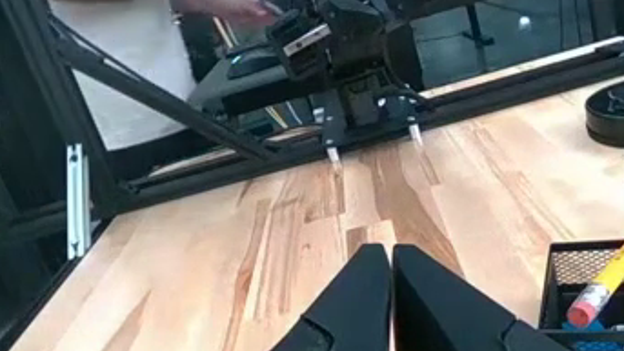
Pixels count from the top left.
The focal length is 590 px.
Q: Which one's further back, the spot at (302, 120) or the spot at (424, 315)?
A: The spot at (302, 120).
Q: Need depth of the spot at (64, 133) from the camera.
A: 737 mm.
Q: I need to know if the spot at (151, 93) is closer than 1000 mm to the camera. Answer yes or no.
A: Yes.
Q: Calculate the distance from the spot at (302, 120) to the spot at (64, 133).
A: 345 mm.
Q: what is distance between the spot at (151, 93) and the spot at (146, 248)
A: 198 mm.
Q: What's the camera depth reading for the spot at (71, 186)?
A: 735 mm.
